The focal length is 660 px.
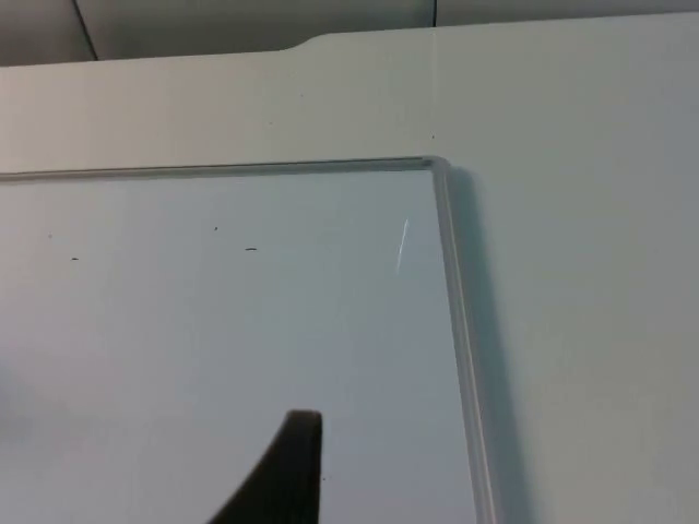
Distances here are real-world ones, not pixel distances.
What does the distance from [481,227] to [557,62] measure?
0.254 metres

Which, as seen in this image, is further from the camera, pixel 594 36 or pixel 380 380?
pixel 594 36

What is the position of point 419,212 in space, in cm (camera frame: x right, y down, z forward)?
(5.8, -5.6, 53.6)

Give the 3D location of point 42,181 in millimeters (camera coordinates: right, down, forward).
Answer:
(-268, -87, 589)

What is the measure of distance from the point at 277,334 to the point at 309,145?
21.9 centimetres

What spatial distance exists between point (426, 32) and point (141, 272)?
1.383 ft

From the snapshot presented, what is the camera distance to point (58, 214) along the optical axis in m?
0.559

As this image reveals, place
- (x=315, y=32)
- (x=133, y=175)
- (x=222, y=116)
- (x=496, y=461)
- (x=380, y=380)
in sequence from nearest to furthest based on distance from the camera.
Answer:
(x=496, y=461) < (x=380, y=380) < (x=133, y=175) < (x=222, y=116) < (x=315, y=32)

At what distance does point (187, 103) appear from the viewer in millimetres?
665

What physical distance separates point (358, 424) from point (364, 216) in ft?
0.617

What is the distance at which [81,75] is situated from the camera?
709 millimetres

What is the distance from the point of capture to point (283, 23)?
76.4 centimetres

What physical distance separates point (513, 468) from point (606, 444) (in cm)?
5.8

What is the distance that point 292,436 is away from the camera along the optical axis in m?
0.103

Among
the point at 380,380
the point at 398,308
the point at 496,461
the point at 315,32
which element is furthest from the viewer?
the point at 315,32

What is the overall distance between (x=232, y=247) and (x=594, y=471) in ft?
0.989

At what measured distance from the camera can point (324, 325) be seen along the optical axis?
1.523 feet

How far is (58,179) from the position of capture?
0.590 m

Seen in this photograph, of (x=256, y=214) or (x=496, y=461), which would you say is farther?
(x=256, y=214)

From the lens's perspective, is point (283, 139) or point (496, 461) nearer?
point (496, 461)

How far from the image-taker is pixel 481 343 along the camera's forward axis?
451 millimetres

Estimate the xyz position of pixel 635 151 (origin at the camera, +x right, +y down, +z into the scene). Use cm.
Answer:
(24.7, -11.2, 57.8)

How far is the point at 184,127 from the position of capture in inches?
25.16
